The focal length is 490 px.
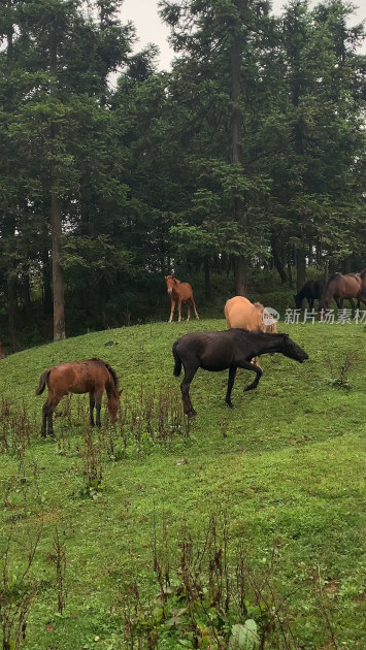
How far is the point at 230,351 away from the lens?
471 inches

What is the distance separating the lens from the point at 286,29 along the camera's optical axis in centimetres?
2666

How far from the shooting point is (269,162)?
90.1 feet

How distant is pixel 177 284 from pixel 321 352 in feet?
29.6

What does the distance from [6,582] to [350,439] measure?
6612 mm

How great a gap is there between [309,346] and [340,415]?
17.8ft

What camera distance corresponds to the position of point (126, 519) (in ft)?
22.7

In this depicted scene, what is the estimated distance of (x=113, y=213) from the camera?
26783 mm

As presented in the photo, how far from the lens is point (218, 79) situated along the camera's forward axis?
1039 inches

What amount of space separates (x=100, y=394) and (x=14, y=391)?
6.39 metres

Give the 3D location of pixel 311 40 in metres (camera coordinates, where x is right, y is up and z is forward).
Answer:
(7.10, 15.68, 26.79)

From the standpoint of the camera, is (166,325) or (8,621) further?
(166,325)

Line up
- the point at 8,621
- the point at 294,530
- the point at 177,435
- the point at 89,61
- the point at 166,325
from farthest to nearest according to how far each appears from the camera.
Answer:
the point at 89,61 > the point at 166,325 > the point at 177,435 > the point at 294,530 > the point at 8,621

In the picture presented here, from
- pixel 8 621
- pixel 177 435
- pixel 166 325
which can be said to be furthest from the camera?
pixel 166 325

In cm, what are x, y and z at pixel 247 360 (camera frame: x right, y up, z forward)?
(163, -89, 1236)

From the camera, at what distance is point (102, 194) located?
80.3 feet

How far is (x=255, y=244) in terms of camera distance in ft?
76.6

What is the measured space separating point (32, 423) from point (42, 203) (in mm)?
17581

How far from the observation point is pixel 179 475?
842cm

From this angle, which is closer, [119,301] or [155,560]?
[155,560]

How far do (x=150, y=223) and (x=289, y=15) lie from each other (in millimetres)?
13307

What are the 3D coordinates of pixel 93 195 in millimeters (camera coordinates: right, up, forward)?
(-4837, 6972, 26075)

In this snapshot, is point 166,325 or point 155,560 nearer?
point 155,560
